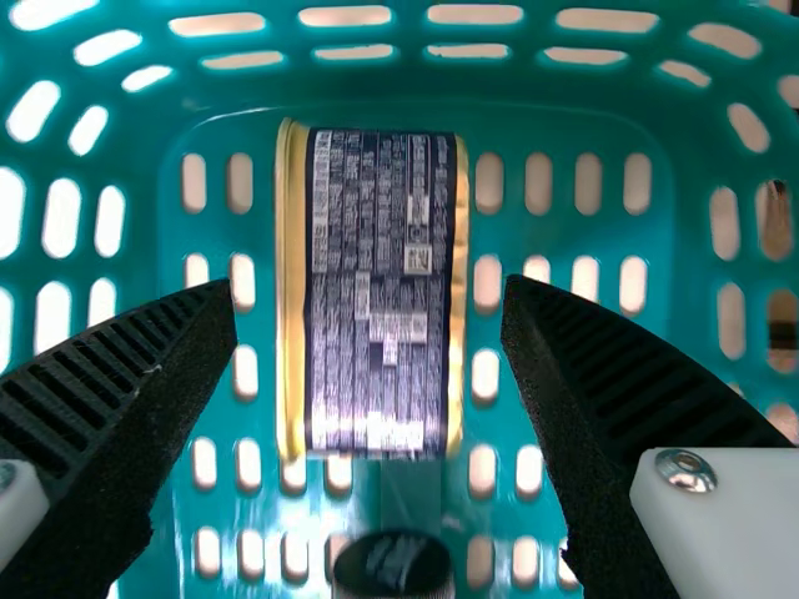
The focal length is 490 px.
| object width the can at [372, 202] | 5.0 centimeters. |
